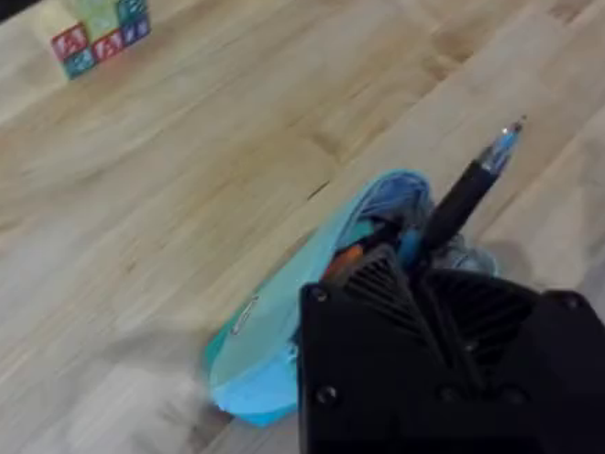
Give me the range from the camera to the bag at (269, 313). Tell me briefly.
Answer:
Maybe 0.356 meters.
Find the distance between the point at (305, 13) and the camera. Tell me briefly.
Answer:
Its depth is about 0.526 meters.
Between the point at (22, 227) and the point at (345, 78), which is further from where the shot was taken? Tell me briefly.
Answer:
The farther one is the point at (345, 78).
From the camera, how far is the point at (98, 144)? Tell me briefly.
Answer:
I'd estimate 0.448 meters.
